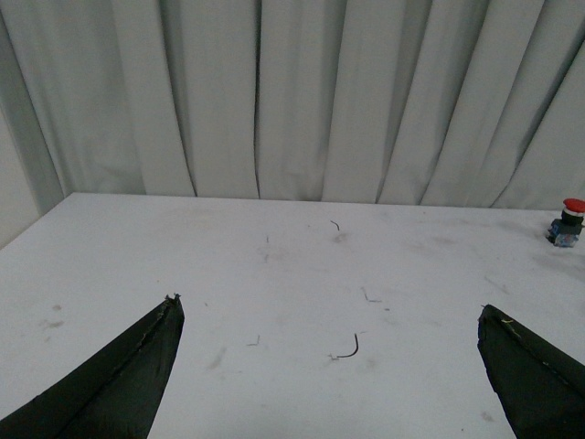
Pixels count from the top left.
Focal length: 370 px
The red-capped switch @ [567, 222] is further than point [281, 405] by how much, in mm? 240mm
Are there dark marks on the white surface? Yes, there are several.
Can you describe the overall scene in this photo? A mostly bare white surface with some dark marks and smudges stretches out in front of pale grey hanging curtains. Two dark gripper fingers reach in from the lower left and lower right. A small device with a red top sits near the right edge.
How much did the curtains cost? The photo doesn't show what the curtains cost, so I can't tell.
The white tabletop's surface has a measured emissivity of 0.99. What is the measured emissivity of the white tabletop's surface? The tabletop's measured emissivity is 0.99.
How far away does point [66, 273] sit from the point where this was shot, in mm? 503mm
From this vantage point, how far off is point [567, 297], in mm? 500mm
